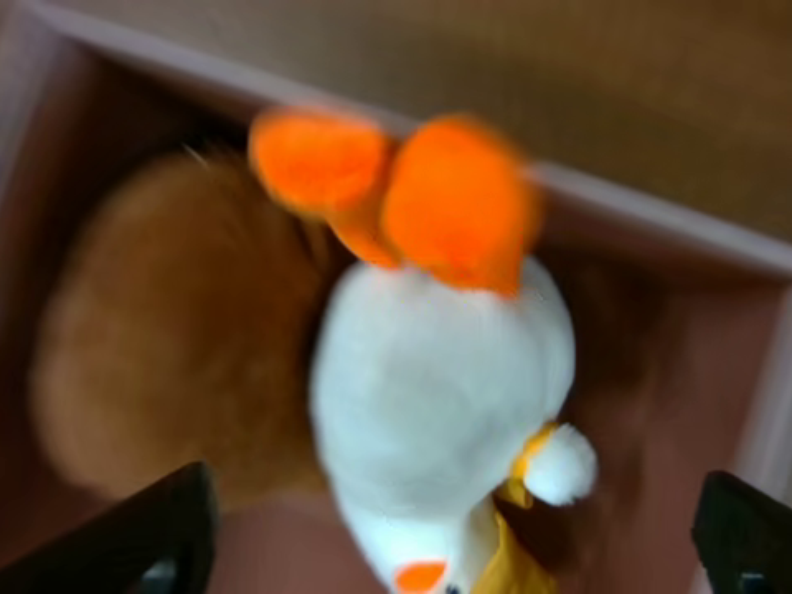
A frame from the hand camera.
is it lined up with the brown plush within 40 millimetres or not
Nope
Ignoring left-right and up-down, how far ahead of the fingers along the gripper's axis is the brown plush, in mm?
43 millimetres
